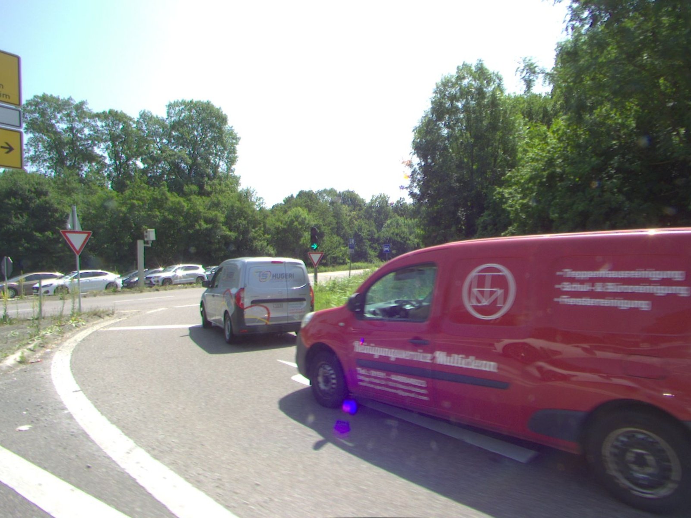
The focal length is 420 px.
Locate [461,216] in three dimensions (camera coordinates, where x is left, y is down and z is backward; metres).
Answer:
(-4.63, -1.64, -16.71)

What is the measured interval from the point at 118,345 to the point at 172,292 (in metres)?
16.5

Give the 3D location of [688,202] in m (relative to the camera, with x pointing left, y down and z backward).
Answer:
(-8.53, -1.36, -10.04)

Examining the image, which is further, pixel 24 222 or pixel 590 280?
pixel 24 222

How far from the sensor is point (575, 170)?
32.9 ft

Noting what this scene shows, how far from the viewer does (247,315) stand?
8502 mm

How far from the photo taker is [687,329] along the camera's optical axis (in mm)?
2428

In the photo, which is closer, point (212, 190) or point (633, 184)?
point (633, 184)

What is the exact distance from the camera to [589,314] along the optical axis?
2.79 meters

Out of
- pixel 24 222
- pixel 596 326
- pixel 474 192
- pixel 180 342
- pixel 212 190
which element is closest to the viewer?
pixel 596 326

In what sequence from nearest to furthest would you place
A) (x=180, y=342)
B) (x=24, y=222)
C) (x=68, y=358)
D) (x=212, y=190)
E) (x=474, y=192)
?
(x=68, y=358) → (x=180, y=342) → (x=474, y=192) → (x=24, y=222) → (x=212, y=190)

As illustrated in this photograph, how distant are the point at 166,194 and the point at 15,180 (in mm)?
14524

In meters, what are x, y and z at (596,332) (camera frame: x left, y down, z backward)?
(-1.68, 0.47, -2.72)

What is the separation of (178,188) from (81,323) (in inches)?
1977

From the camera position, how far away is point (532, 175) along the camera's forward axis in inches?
466

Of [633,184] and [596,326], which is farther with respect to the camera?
[633,184]

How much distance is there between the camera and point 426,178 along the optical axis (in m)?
17.9

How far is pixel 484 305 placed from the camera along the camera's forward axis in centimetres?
337

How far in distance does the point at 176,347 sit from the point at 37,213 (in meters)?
46.3

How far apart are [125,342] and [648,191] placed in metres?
12.7

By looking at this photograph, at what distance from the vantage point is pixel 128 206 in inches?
1849

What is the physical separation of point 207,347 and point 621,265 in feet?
25.0

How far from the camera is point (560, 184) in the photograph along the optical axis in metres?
11.6
